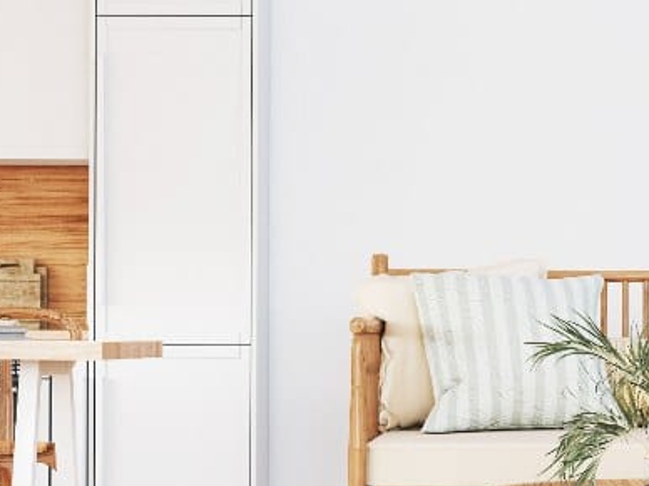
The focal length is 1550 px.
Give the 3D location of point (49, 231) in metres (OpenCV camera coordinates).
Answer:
(-0.93, -0.04, 5.32)

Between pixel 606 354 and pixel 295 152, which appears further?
pixel 295 152

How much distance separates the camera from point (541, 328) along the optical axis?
390 cm

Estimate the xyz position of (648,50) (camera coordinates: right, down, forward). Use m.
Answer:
(1.07, -0.64, 5.06)

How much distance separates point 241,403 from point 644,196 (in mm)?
1475

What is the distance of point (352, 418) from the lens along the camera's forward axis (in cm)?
359

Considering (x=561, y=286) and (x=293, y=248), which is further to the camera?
(x=293, y=248)

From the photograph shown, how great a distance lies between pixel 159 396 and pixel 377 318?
1.15 m

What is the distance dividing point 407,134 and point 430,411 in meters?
1.46

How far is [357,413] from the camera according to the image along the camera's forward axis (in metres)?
3.56

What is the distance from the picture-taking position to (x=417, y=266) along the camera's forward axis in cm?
506

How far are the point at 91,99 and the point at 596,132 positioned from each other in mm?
1633

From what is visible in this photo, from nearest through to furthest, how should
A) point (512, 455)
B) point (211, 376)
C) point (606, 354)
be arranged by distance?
point (606, 354) < point (512, 455) < point (211, 376)

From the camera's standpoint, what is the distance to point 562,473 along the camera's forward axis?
9.27ft

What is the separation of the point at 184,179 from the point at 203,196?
0.08m

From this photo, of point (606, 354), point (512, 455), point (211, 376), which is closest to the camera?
point (606, 354)

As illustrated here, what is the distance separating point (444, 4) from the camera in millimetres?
5142

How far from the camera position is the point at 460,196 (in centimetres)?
509

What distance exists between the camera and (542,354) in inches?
118

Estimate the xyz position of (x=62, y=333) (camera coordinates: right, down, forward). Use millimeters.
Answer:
(-630, 218, 3779)

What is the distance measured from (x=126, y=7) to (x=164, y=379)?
3.85ft

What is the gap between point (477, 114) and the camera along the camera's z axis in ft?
16.8
